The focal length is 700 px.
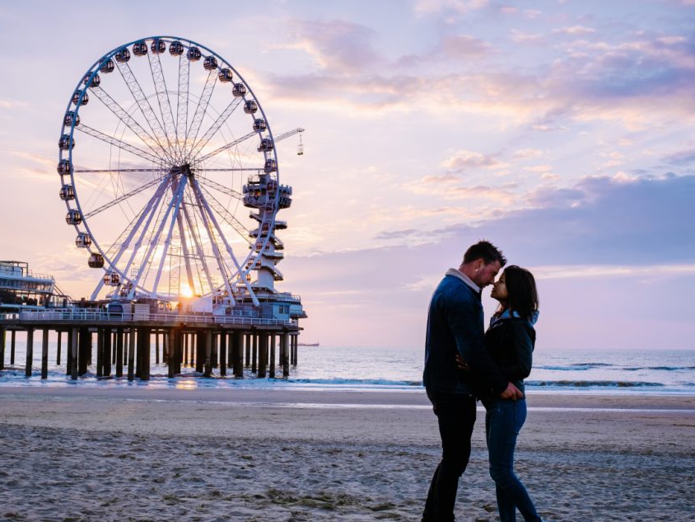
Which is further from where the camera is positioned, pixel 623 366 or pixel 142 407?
pixel 623 366

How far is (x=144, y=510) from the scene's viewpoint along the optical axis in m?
5.17

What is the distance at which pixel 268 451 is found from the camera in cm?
872

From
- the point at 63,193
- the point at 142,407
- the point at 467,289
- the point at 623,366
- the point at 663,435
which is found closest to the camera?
the point at 467,289

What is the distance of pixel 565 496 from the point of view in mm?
6363

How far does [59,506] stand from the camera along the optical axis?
513cm

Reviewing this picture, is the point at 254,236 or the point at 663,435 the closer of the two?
the point at 663,435

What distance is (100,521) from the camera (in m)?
4.77

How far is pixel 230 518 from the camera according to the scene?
506 cm

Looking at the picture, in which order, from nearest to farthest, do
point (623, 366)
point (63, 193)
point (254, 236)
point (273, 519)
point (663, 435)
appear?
point (273, 519) → point (663, 435) → point (63, 193) → point (254, 236) → point (623, 366)

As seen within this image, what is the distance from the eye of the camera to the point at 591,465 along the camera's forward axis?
867 centimetres

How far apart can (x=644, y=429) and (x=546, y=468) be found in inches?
303

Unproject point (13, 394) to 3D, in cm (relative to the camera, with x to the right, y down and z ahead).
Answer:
(-1098, 439, 2308)

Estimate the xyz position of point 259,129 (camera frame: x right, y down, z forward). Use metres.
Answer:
(-5.15, -7.74, 41.28)

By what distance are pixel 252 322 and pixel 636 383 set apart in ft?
73.1

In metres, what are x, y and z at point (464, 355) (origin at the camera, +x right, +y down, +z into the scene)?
(0.66, 0.53, 3.97)

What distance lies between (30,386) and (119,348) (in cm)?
1202

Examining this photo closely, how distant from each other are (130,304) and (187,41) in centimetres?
1488

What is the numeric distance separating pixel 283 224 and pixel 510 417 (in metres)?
53.4

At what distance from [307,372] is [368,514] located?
51393mm

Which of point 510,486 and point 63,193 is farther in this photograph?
point 63,193

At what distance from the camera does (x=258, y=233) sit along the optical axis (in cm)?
4569

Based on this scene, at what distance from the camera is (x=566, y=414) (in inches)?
718
